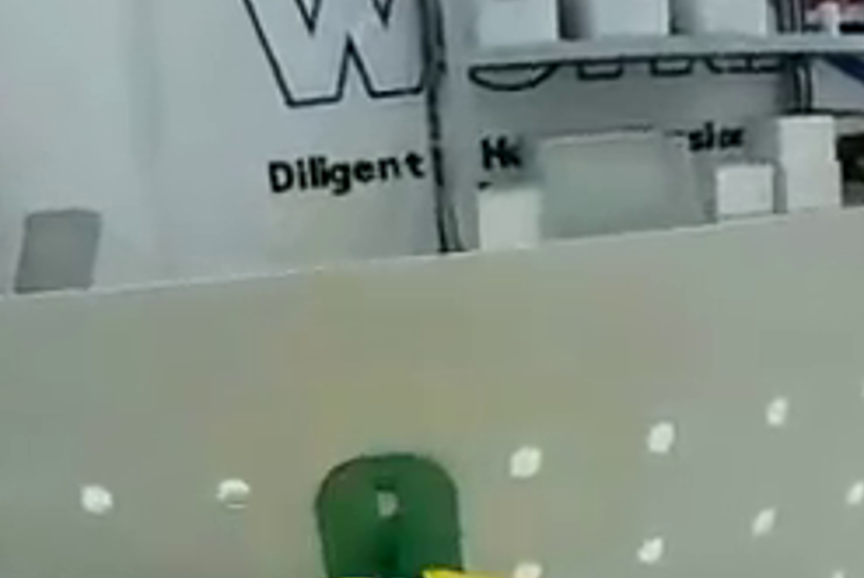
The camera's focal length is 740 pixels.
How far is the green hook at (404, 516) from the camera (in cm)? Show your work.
Physical size ≈ 2.5 cm
Opposite edges: (316, 523), (459, 512)
Apparent size = √((459 - 316)² + (523 - 512)²) = 143 px
Depth = focal length · physical size / apparent size = 740 · 2.5 / 143 = 12.9 cm
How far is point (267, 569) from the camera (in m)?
0.13
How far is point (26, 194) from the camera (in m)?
2.21
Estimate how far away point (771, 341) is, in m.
0.12
